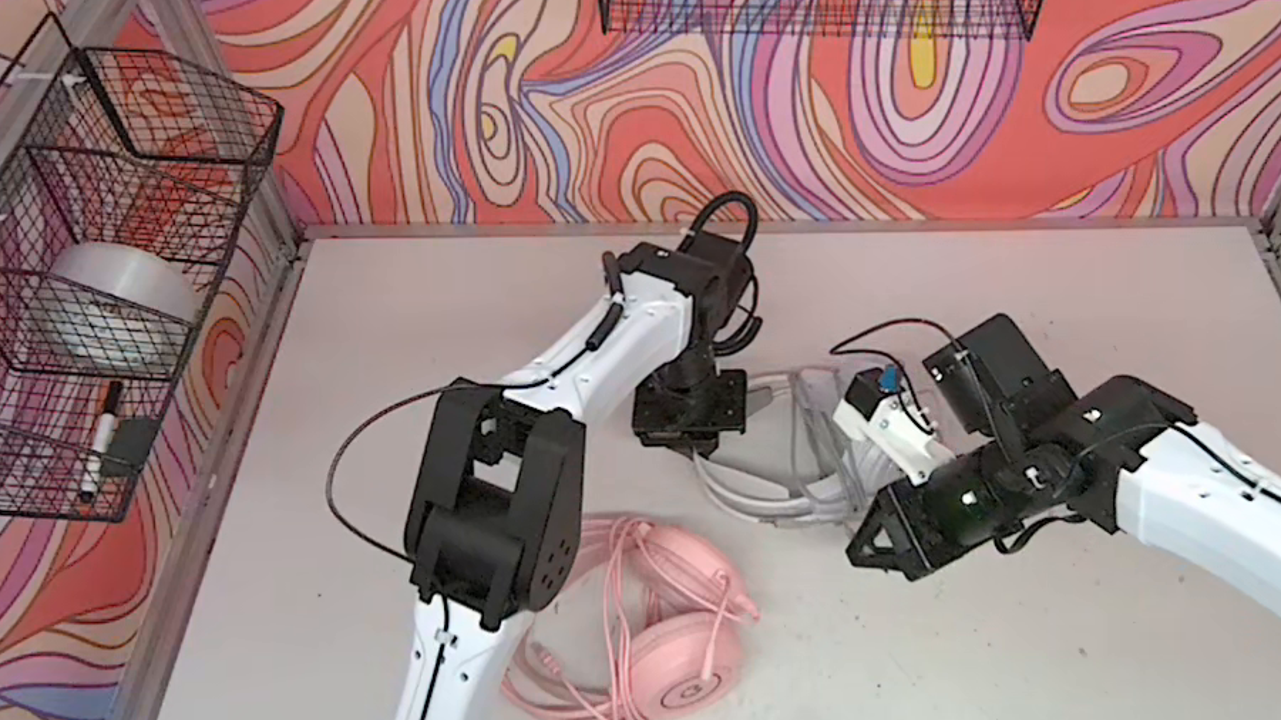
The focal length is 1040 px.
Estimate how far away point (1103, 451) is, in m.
0.58
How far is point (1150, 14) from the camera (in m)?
1.09
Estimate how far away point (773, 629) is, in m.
0.92
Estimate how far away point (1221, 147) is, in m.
1.22
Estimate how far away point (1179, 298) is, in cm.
119.1
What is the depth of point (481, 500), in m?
0.64
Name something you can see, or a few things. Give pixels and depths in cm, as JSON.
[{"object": "white tape roll", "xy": [100, 306], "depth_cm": 71.0}]
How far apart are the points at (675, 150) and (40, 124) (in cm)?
62.1
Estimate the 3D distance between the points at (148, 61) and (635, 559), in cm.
56.7
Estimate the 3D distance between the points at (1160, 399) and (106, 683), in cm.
90.9
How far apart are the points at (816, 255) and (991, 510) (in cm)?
61.0
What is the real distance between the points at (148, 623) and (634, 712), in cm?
48.9
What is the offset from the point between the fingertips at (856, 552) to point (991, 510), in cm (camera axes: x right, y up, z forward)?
7.8, 5.2, -11.1
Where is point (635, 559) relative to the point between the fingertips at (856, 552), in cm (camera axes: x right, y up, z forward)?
-17.8, -2.3, 7.7
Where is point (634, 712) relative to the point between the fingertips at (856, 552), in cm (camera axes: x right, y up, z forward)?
-17.3, -12.7, 1.1
